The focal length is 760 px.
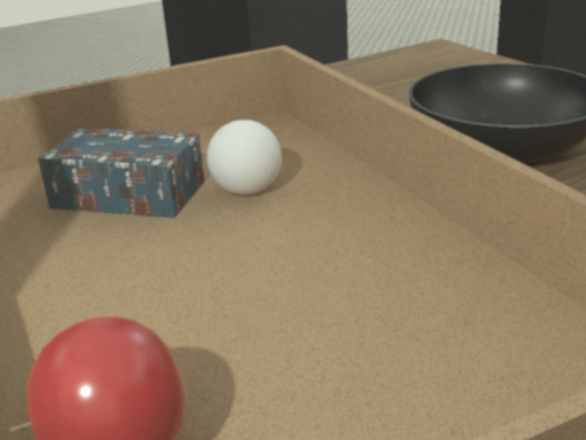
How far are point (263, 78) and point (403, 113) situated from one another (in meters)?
0.248

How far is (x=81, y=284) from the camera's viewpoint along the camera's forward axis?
563 millimetres

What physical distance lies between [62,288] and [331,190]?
0.823 ft

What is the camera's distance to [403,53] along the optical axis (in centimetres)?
106.4

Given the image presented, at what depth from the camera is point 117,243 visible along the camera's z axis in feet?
2.020

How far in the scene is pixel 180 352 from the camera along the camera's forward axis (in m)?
0.484

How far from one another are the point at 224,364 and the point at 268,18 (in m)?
1.143

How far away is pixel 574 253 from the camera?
49.9 cm

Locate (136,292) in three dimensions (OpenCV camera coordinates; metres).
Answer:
(-0.114, 0.053, 0.550)

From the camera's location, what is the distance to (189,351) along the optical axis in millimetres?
485

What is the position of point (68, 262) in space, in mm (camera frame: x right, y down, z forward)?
(-176, 34, 592)

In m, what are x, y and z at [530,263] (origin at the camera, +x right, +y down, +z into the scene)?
(0.170, 0.031, 0.542)

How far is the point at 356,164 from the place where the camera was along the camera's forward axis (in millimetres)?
728

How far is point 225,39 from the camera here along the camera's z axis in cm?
160.7

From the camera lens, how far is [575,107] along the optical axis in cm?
75.9

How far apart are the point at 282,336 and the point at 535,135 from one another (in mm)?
305
